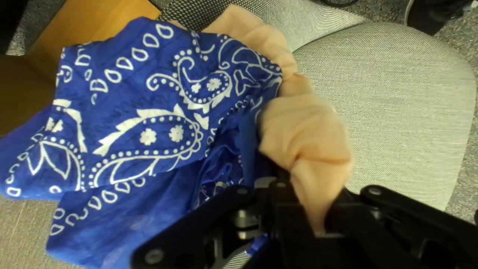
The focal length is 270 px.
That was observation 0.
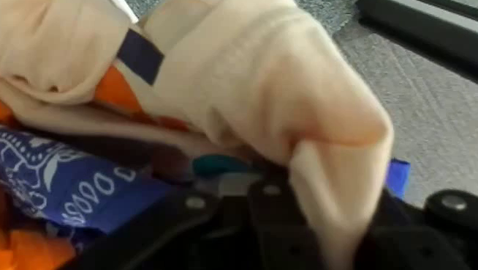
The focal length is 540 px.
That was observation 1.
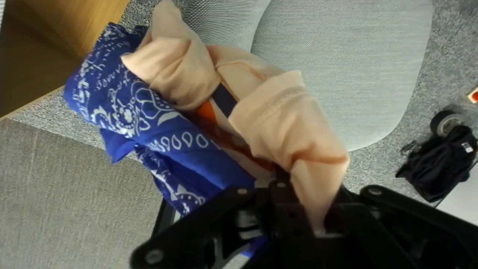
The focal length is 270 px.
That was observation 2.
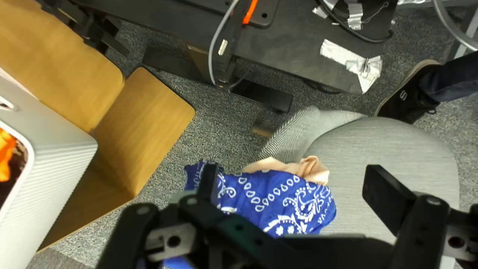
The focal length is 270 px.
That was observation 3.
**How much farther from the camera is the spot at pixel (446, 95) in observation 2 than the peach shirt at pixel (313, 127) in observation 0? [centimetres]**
104.6

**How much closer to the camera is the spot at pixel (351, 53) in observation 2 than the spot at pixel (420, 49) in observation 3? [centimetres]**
54.1

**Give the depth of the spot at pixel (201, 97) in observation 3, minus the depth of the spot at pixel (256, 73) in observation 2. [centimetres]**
100.0

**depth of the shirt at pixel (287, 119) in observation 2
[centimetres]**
14.0

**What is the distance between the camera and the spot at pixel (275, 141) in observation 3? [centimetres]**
35.1

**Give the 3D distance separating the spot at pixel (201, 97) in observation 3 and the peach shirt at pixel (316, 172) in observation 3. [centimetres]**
86.3

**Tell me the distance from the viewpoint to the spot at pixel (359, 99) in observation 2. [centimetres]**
67.4

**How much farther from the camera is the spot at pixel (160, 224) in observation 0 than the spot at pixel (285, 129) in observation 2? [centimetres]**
2.5

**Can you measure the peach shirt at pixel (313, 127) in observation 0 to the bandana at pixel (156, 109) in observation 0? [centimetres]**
9.0

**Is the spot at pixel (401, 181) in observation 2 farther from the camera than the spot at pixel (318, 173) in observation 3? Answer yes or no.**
yes

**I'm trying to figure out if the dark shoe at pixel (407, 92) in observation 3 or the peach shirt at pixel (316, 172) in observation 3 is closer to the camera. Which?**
peach shirt

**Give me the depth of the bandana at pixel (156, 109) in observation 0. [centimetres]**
16.0

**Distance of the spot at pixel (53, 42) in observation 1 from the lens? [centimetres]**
17.1

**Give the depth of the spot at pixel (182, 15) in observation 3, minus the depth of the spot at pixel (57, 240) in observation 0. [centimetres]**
21.6

